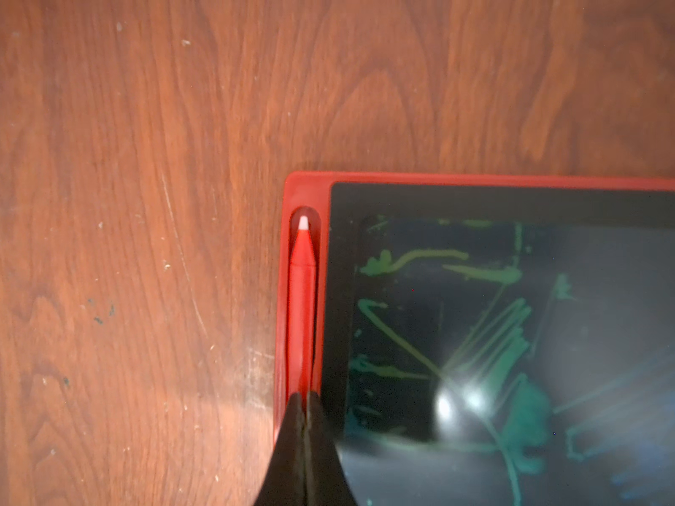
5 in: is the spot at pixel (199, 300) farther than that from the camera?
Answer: no
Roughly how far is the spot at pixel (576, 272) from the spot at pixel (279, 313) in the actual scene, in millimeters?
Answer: ~87 mm
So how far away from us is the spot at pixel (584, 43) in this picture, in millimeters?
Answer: ~82 mm
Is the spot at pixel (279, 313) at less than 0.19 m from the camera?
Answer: yes
